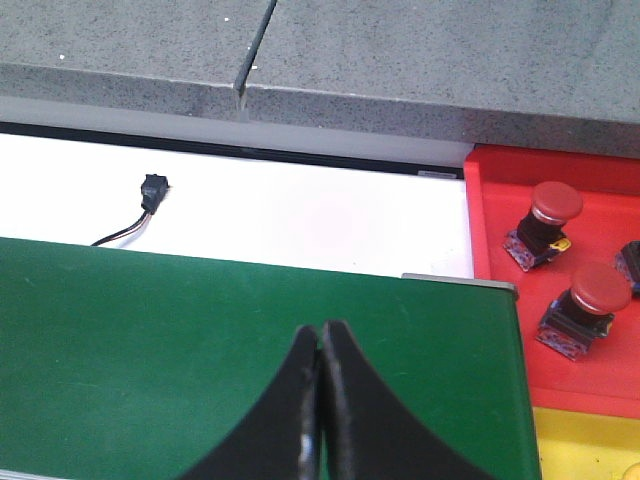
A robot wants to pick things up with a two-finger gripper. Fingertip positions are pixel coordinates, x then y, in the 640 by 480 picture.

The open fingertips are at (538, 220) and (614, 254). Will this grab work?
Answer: No

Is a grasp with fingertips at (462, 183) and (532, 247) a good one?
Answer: No

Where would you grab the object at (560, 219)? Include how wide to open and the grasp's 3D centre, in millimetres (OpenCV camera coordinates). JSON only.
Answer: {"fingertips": [[509, 205], [581, 239]], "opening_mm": 58, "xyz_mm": [182, -5, 398]}

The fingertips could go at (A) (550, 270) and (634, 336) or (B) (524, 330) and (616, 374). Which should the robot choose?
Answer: A

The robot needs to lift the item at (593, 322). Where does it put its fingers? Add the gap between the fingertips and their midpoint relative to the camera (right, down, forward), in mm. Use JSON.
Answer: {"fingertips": [[537, 270], [639, 343]], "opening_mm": 78, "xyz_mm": [191, 54, 352]}

